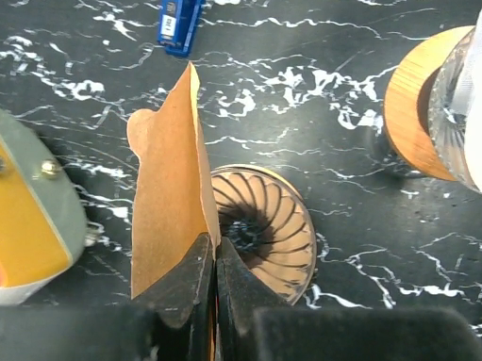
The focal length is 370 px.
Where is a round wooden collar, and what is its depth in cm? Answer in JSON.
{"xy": [407, 92], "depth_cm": 24.3}
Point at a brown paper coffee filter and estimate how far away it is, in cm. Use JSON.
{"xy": [174, 205], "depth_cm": 15.6}
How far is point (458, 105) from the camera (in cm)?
15.7
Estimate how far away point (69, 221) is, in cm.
39.6
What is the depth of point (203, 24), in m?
0.425
